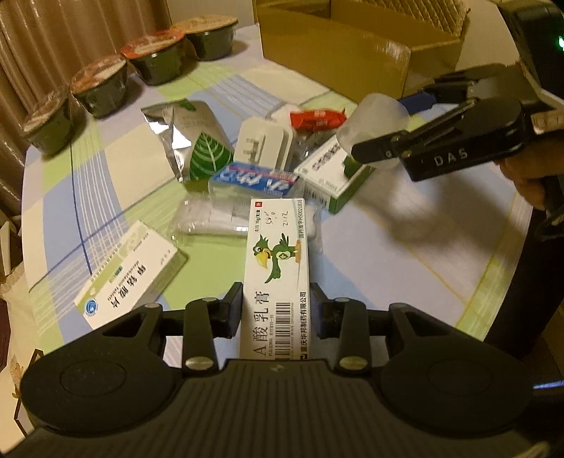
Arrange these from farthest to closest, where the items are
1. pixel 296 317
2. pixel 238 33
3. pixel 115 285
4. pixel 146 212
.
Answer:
pixel 238 33
pixel 146 212
pixel 115 285
pixel 296 317

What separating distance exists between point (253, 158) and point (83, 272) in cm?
22.0

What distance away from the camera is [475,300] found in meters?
0.18

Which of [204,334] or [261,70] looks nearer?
[204,334]

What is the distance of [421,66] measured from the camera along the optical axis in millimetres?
240

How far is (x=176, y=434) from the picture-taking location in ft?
0.10

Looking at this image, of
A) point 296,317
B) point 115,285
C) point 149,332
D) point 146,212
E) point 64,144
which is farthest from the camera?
point 64,144

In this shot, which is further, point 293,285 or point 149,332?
point 293,285

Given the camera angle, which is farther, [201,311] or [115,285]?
[115,285]

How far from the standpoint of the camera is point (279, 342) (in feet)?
0.37

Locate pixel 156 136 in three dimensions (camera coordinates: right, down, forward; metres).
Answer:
(-0.170, -0.125, 0.328)

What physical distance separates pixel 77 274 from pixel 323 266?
258 millimetres

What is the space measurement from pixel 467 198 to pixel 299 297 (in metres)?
0.24

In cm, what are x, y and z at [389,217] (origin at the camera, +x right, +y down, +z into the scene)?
(10.7, -0.7, 23.4)

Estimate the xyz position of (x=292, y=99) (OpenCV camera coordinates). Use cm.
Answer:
(2.2, -18.1, 34.9)

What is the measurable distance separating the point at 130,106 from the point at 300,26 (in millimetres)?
318

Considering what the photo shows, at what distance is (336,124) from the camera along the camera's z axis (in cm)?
25.2

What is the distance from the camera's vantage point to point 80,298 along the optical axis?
185mm

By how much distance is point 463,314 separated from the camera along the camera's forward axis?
0.18m

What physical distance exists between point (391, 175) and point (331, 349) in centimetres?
18.7

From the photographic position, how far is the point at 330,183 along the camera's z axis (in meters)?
0.23

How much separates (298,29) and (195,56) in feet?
0.82

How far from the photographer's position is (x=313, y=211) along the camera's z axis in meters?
0.24
